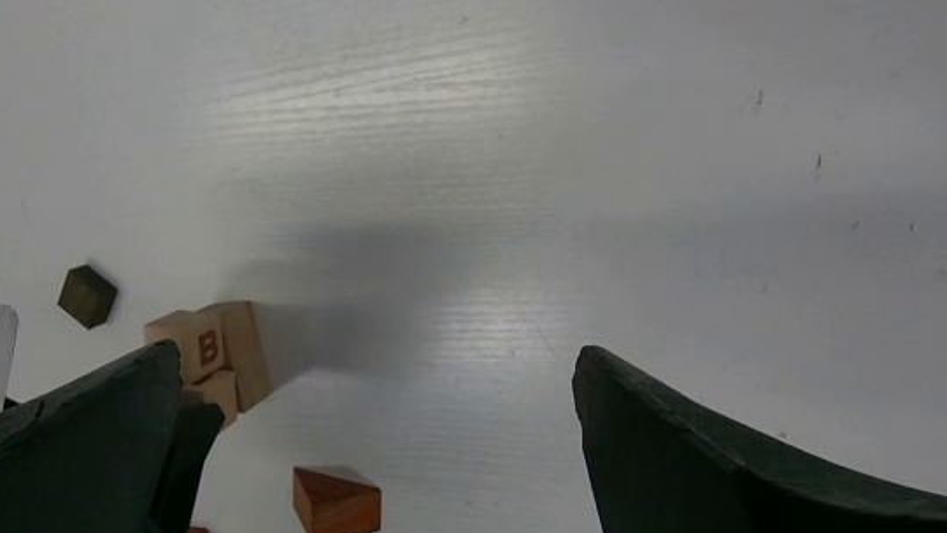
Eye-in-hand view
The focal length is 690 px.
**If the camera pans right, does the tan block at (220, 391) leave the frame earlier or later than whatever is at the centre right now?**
earlier

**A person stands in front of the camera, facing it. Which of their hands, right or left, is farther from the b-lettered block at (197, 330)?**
left

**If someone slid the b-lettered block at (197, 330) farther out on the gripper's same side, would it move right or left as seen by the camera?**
left

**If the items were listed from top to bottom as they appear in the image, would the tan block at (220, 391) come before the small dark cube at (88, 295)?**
no

